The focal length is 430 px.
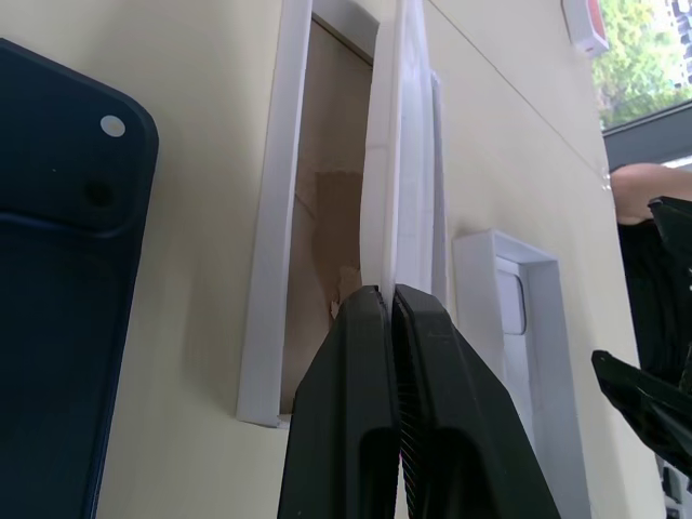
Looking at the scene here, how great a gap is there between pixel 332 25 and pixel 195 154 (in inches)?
3.93

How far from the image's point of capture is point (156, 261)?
120 millimetres

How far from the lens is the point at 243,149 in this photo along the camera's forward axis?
5.80 inches

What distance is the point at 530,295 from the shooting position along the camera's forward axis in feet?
0.994

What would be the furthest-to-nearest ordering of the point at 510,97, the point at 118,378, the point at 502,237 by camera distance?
the point at 510,97, the point at 502,237, the point at 118,378

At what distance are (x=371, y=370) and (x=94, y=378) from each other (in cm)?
7.3

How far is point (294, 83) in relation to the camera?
0.160 m

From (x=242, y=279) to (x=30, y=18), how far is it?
88 mm

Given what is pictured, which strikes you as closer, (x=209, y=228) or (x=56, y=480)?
(x=56, y=480)

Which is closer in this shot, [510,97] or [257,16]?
[257,16]

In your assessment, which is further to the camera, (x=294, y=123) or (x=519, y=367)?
(x=519, y=367)

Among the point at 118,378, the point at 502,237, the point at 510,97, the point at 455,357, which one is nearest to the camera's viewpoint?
the point at 455,357

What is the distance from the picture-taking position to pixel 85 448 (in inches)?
3.79

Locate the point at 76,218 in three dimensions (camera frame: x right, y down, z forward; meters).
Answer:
(-0.066, -0.010, 0.103)

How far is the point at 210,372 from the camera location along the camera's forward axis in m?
0.125

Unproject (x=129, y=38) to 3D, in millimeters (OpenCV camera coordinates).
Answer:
(-65, -67, 126)

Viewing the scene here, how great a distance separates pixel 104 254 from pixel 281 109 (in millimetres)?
84

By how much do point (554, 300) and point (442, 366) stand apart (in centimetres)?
26.7

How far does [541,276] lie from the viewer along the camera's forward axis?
0.996ft

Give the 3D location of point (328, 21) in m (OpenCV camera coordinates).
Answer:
(-0.008, -0.107, 0.189)

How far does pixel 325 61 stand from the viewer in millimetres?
183

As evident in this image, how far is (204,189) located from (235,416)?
0.071 metres

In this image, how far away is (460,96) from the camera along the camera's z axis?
277 mm
